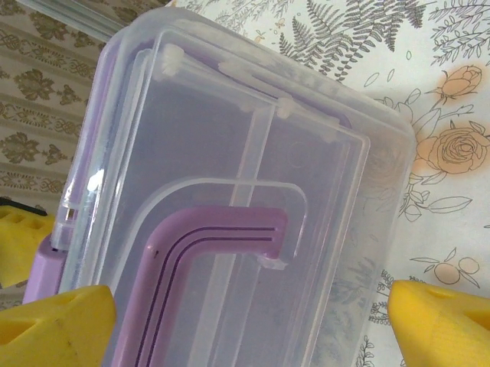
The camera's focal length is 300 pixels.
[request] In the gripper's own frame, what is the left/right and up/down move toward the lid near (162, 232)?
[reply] 31 mm left / 10 mm up
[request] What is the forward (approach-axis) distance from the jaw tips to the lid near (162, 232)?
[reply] 21 mm
